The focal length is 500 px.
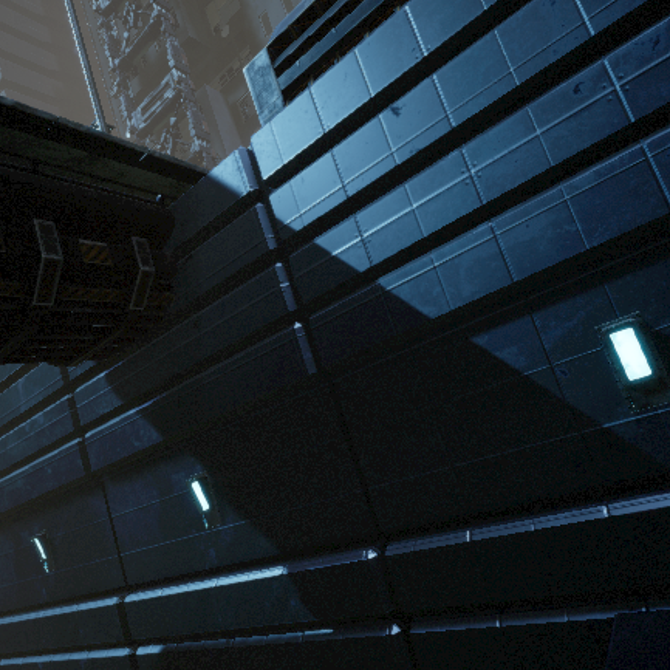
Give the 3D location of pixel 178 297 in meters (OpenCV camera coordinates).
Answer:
(-2.53, -0.58, 8.25)

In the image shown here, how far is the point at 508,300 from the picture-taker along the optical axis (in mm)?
5406

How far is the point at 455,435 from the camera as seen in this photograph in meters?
5.74

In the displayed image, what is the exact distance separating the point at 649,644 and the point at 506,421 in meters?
2.32

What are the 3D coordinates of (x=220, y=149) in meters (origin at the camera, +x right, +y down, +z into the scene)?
(-5.77, -9.40, 26.07)

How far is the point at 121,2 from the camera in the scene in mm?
29467

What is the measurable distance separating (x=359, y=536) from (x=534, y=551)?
2.35m

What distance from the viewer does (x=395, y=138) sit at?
235 inches

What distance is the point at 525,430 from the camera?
529 cm

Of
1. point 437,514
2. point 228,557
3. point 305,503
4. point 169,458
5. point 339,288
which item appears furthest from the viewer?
point 169,458

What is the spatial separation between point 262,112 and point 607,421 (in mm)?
6438

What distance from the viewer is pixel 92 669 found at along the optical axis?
32.4ft

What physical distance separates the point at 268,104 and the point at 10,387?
889 cm

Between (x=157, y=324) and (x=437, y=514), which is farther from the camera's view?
(x=157, y=324)

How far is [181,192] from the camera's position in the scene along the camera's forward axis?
8.54 metres

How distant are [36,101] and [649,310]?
171ft

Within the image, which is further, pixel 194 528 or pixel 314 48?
pixel 194 528

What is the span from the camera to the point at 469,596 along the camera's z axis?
17.8 feet

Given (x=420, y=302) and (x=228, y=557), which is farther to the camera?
(x=228, y=557)

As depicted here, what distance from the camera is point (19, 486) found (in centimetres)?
1146

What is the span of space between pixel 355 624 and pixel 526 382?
4.04m

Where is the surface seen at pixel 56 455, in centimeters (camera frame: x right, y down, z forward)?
(-577, 254, 1051)

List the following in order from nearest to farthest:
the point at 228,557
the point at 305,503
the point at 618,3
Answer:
1. the point at 618,3
2. the point at 305,503
3. the point at 228,557
